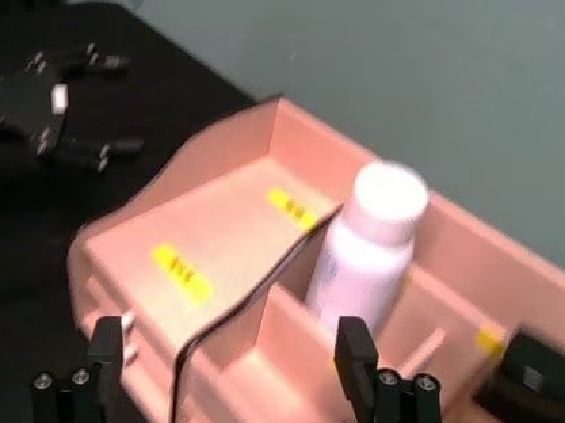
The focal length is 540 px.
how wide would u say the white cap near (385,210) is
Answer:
approx. 3.1 centimetres
